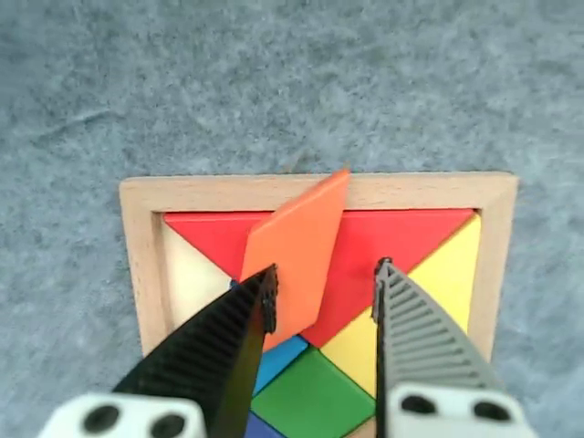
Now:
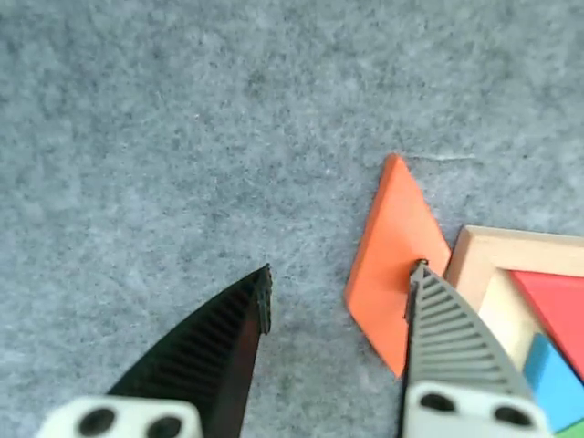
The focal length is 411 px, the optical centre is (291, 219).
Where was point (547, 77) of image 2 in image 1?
[147, 28]
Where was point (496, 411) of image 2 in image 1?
on the gripper
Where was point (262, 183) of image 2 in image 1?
out of view
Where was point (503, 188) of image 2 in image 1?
[153, 138]
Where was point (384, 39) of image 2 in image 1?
[0, 19]
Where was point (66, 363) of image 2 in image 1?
out of view
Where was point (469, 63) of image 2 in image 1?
[77, 26]
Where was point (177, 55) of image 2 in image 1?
out of view
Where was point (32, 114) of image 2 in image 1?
out of view
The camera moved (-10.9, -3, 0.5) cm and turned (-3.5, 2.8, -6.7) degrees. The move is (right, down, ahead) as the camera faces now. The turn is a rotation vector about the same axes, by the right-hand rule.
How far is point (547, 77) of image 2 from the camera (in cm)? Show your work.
In image 1: (147, 28)
Lens distortion: small
Without the rotation = (147, 28) rotated by (3.5, -2.8, 6.7) degrees = (145, -25)
Parallax in x = 145 − 547 = -402 px
Pixels from centre = 145 − 291 = -146 px
Depth = (focal length × move right − pixels from centre × move ahead) / parallax = (411 × (-10.9) − (-146) × 0.5) / (-402) = (-4479.9 − (-73)) / (-402) = -4406.9 / (-402) = 11.0 cm
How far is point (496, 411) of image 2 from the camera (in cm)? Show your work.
In image 1: it moves with the camera, so can't triangulate
Depth ≈ 7.2 cm
